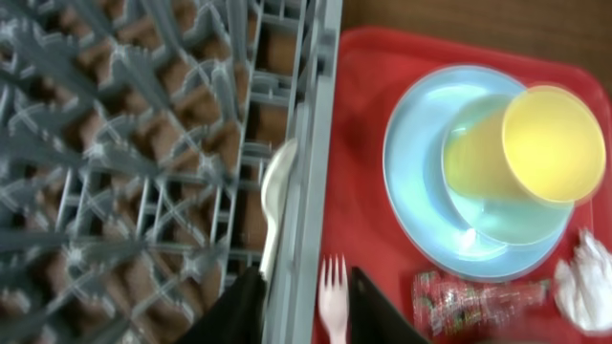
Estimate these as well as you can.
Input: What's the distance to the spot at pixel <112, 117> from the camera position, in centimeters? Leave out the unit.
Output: 24
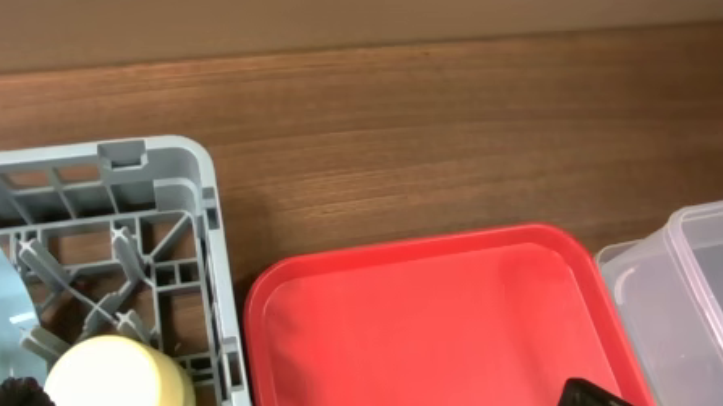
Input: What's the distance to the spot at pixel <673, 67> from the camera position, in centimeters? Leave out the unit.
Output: 62
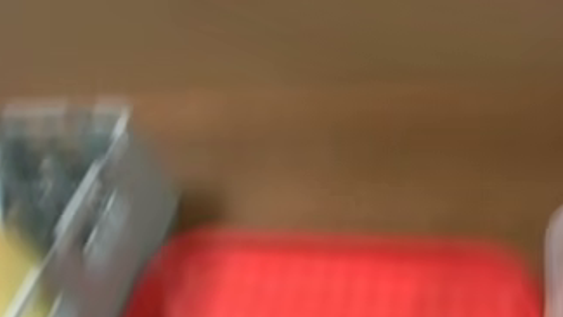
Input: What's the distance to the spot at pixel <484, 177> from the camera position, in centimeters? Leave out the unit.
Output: 47
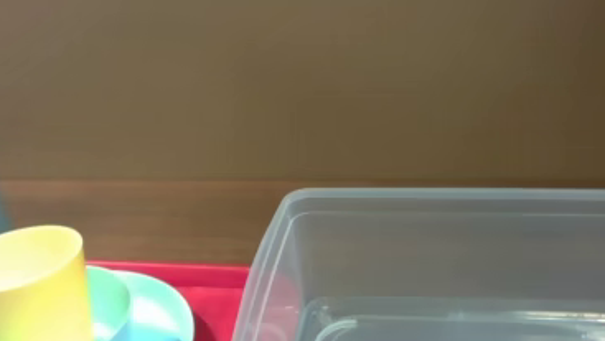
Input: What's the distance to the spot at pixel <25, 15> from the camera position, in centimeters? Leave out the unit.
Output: 60
